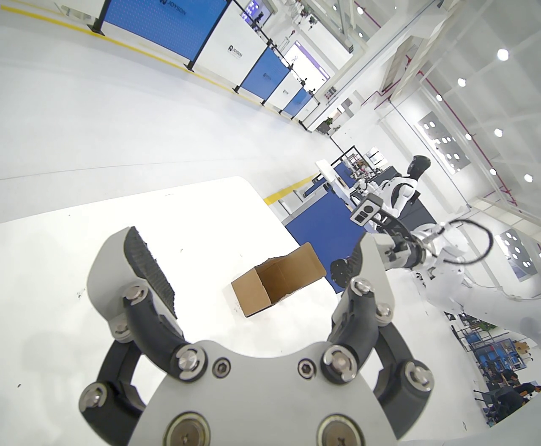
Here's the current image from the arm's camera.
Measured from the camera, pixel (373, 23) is 4.6 metres away.
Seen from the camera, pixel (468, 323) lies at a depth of 5.3 metres.
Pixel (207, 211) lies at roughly 0.5 metres from the camera.
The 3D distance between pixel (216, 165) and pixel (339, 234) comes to 1.4 metres.
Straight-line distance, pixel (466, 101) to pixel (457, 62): 1.0 metres.
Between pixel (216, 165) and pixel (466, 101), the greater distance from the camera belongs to pixel (466, 101).
